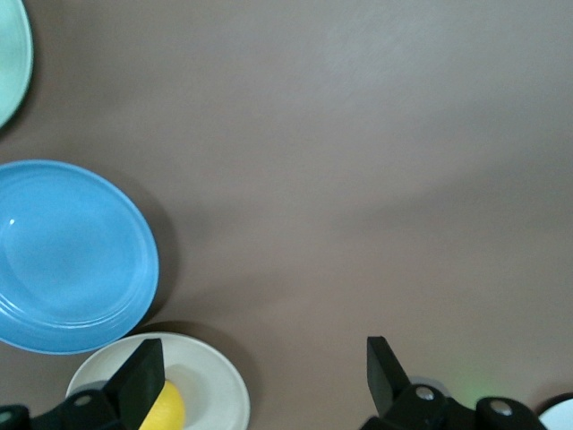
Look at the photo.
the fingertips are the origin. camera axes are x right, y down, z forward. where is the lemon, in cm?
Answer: (-11.9, 15.1, 19.9)
